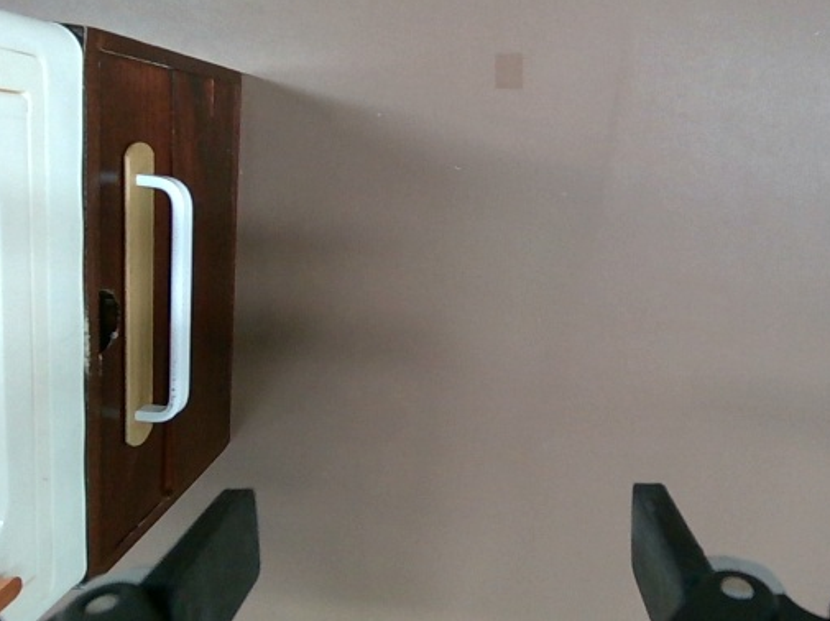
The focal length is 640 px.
Prompt: Is the pale wood strip at x=138, y=294 less than 0.2 m from the gripper's fingertips? Answer yes or no.
Response: no

Prompt: How far ahead of your fingertips is the white loop handle at x=178, y=301, counting only the way the gripper faces in metres?
Response: around 0.266 m

Prompt: Align with the white loop handle at x=178, y=301: left or right?
Response: left

